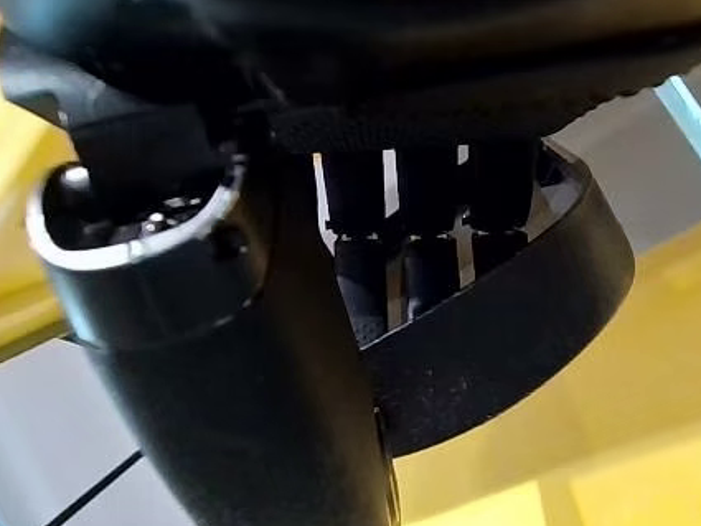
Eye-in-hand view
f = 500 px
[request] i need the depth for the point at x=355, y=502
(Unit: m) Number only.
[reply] 0.087
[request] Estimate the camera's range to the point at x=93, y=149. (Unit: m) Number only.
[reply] 0.061
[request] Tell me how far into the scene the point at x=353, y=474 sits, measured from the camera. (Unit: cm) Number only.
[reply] 8.5
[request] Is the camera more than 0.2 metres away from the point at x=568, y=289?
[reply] nope
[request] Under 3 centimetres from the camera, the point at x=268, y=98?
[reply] nope
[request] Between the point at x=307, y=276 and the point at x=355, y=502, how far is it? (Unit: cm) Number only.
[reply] 4.3
